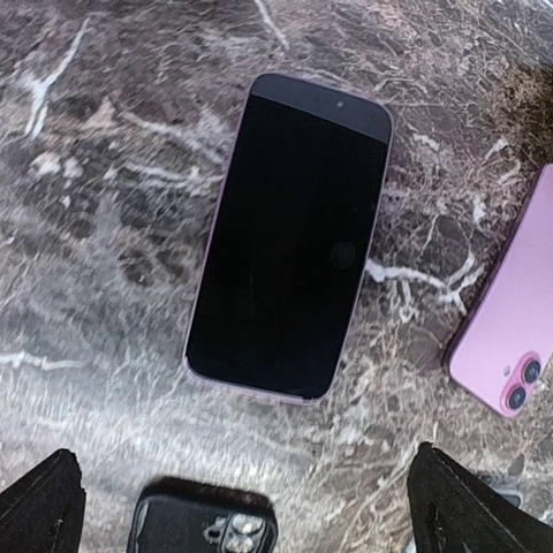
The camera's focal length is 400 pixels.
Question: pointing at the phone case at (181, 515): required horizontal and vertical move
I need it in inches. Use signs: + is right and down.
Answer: -1.4, 4.0

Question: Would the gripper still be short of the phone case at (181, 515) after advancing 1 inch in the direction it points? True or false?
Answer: True

